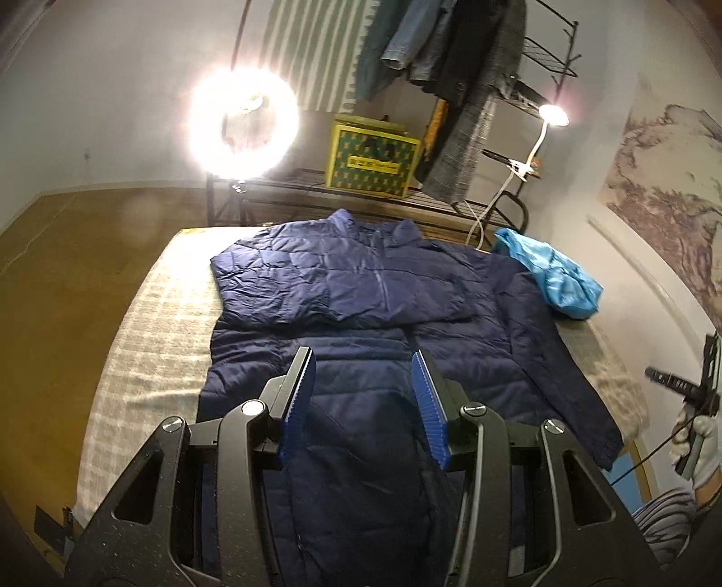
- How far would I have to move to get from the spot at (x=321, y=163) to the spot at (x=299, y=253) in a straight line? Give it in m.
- Around 0.760 metres
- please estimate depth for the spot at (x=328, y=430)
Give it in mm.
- Around 283 millimetres
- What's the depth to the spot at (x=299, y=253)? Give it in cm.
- Around 53.9 centimetres
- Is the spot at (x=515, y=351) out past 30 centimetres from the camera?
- Yep
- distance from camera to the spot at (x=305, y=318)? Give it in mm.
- Around 408 millimetres
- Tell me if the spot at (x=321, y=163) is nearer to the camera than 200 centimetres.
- Yep
